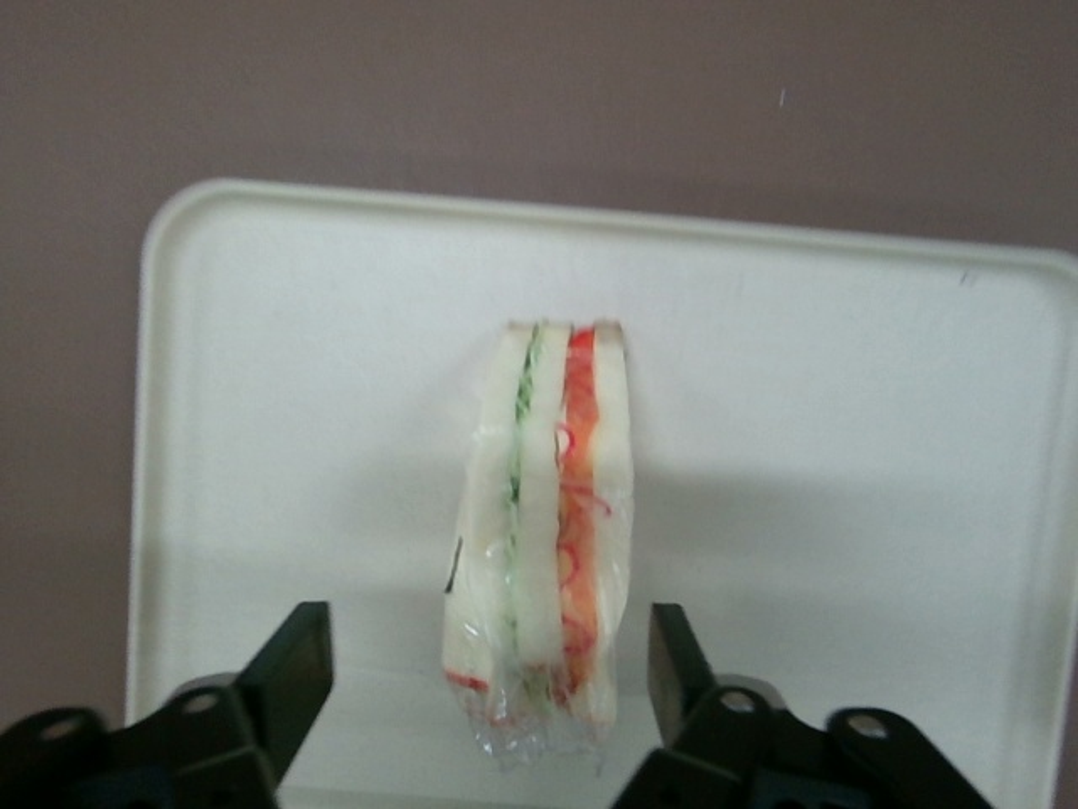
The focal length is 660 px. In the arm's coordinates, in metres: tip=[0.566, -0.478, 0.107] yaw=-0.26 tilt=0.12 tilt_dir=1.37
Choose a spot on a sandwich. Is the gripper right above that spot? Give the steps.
Sandwich: at (544, 540)
Spot straight below the gripper: (502, 588)
Offset right in the image ~ 0.013 m
Offset up in the image ~ 0.014 m
Image right, in the arm's axes = (cos(yaw), sin(yaw)) = (cos(-0.26), sin(-0.26)) = (0.966, -0.257)
Image up, in the arm's axes = (-sin(yaw), cos(yaw)) = (0.257, 0.966)
Move = offset right * image right + offset up * image up = 0.013 * (0.966, -0.257) + 0.014 * (0.257, 0.966) = (0.016, 0.010) m
New position = tip + move = (0.566, -0.478) + (0.016, 0.010) = (0.582, -0.468) m
Length of the move = sqrt(0.016**2 + 0.010**2) = 0.019 m
Lined up (within 0.02 m)? 0.019 < 0.02, so yes
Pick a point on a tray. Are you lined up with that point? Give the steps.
Tray: at (843, 437)
Spot straight below the gripper: (502, 588)
Offset right in the image ~ 0.131 m
Offset up in the image ~ 0.038 m
Image right, in the arm's axes = (cos(yaw), sin(yaw)) = (cos(-0.26), sin(-0.26)) = (0.966, -0.257)
Image up, in the arm's axes = (-sin(yaw), cos(yaw)) = (0.257, 0.966)
Move = offset right * image right + offset up * image up = 0.131 * (0.966, -0.257) + 0.038 * (0.257, 0.966) = (0.136, 0.003) m
New position = tip + move = (0.566, -0.478) + (0.136, 0.003) = (0.702, -0.475) m
Length of the move = sqrt(0.136**2 + 0.003**2) = 0.136 m
Lined up (within 0.02 m)? 0.136 >= 0.02, so no
